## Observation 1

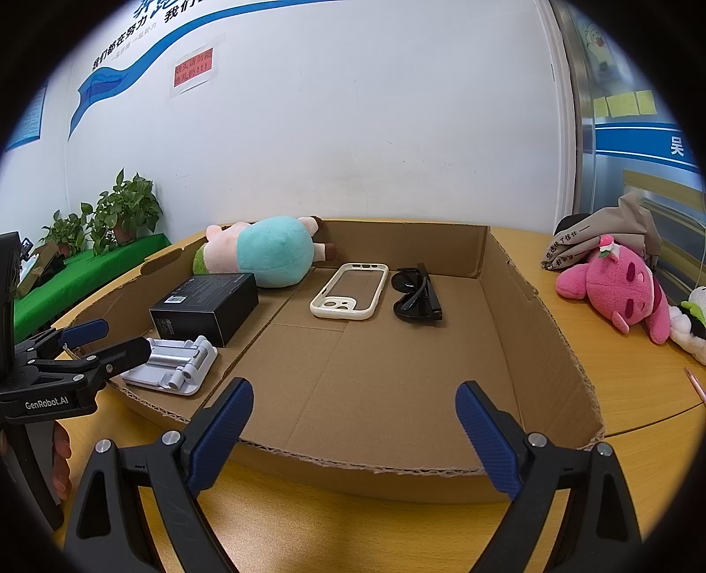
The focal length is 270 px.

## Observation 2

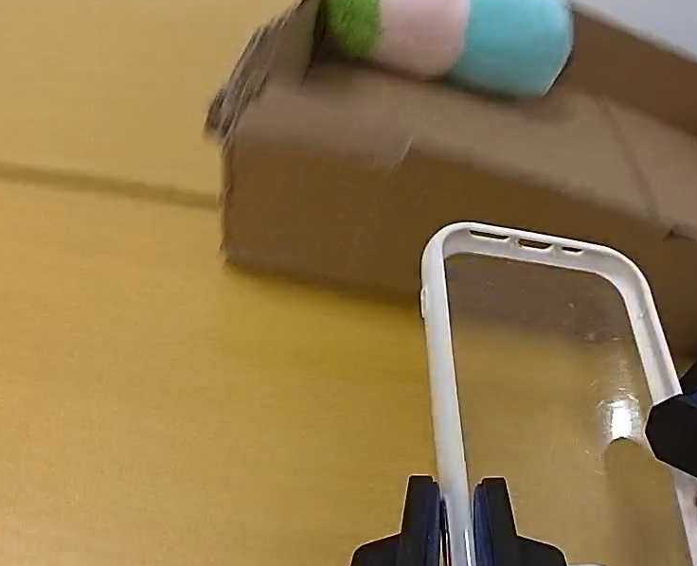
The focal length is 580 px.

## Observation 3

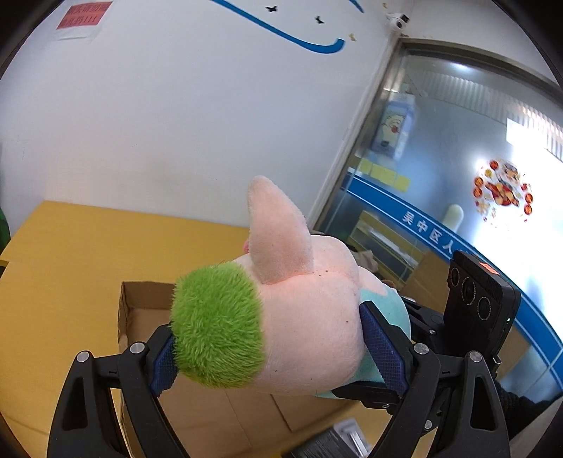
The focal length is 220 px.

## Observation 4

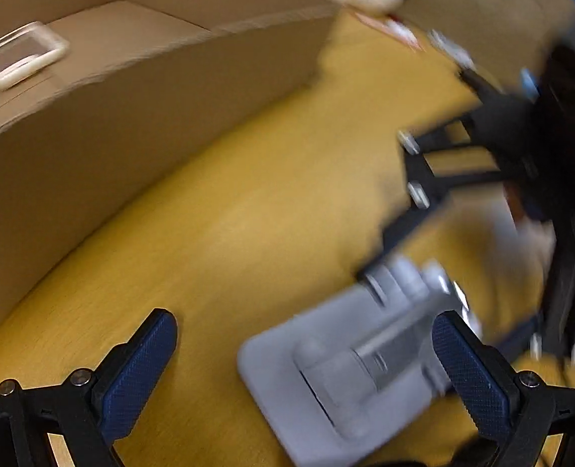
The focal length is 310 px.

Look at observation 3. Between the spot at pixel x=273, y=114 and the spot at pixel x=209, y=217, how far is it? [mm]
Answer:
506 mm
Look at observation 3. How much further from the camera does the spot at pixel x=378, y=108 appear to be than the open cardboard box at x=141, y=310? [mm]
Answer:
557 mm
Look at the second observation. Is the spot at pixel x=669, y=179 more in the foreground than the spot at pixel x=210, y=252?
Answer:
nope
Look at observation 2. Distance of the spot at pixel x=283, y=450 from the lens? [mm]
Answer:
195 mm
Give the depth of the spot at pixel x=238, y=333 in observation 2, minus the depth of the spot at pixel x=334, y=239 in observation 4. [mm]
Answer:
63 mm
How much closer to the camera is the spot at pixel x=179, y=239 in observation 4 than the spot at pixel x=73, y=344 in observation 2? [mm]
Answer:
67 mm
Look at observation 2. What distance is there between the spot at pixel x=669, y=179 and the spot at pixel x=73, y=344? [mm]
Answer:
428 mm
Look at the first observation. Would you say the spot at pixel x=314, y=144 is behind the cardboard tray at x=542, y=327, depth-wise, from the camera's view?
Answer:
yep
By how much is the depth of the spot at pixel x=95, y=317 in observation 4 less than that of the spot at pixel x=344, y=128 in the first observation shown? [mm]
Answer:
626 mm
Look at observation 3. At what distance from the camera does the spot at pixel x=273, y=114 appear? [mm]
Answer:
758 mm
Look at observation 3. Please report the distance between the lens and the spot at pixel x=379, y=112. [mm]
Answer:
945 mm
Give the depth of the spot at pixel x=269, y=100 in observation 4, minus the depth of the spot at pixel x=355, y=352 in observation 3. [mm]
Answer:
111 mm
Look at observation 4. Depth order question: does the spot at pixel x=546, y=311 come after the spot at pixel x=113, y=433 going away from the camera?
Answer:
yep
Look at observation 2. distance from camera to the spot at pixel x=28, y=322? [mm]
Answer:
211 mm
